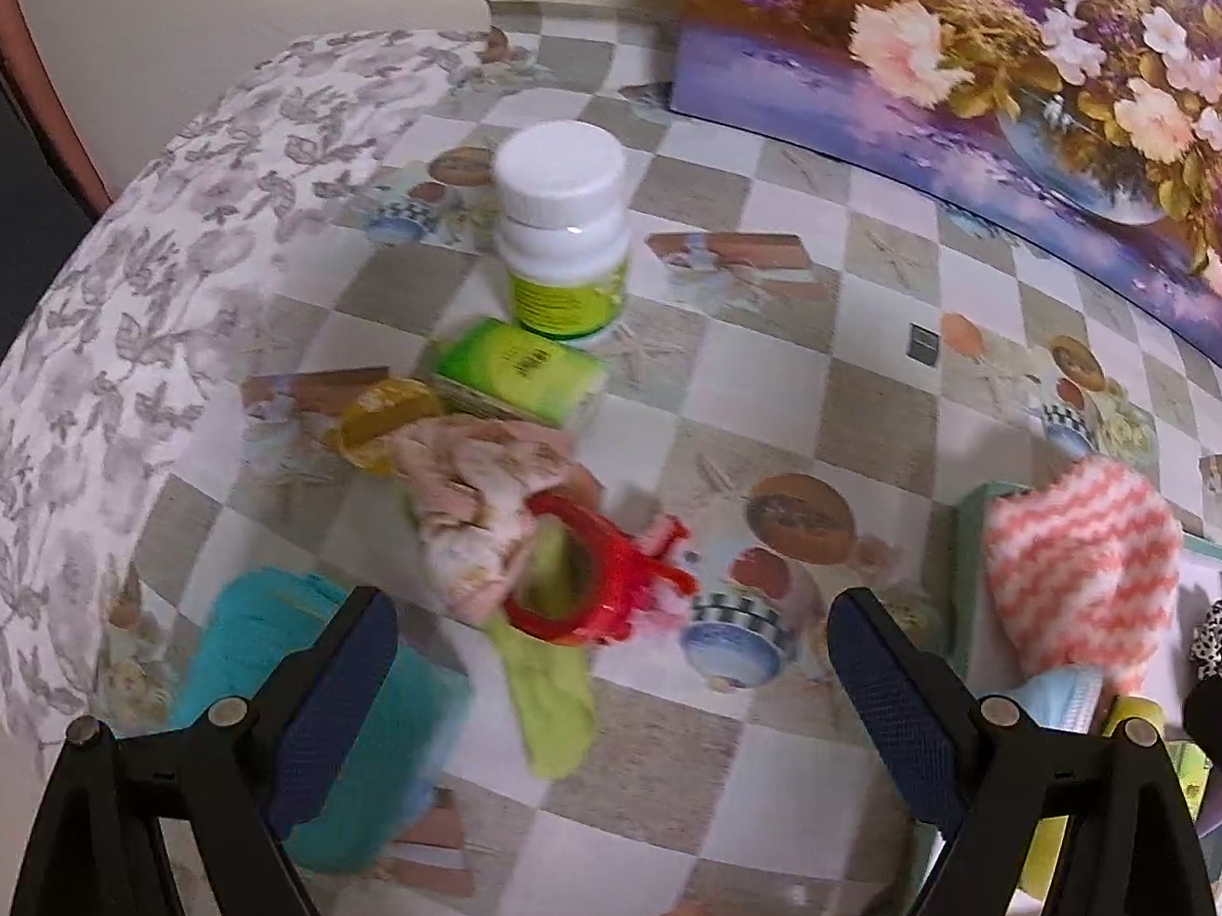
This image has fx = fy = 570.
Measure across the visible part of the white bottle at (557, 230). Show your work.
Real span ≈ 5.4 cm
Edge pixels: (496, 234), (629, 227)
Span in pixels = √((629 - 496)² + (234 - 227)²) = 133 px
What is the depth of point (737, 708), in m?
0.209
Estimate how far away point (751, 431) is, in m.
0.261
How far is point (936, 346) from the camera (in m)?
0.283
